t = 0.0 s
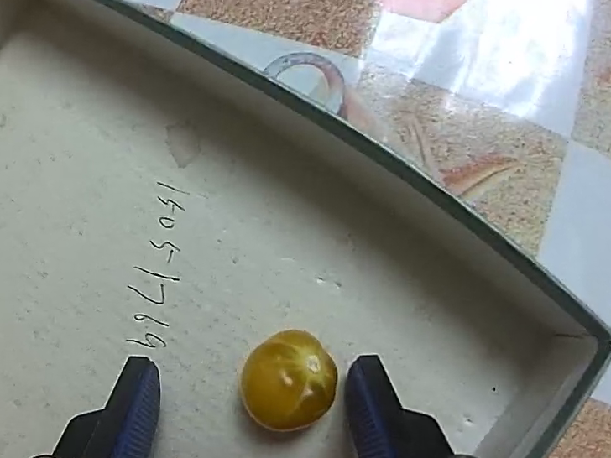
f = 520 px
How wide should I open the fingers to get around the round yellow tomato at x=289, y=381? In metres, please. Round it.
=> Around 0.02 m
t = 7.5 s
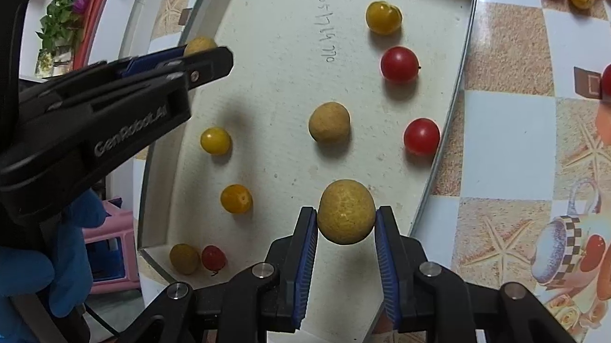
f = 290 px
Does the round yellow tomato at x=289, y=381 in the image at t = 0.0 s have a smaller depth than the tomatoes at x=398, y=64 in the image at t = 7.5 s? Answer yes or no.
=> Yes
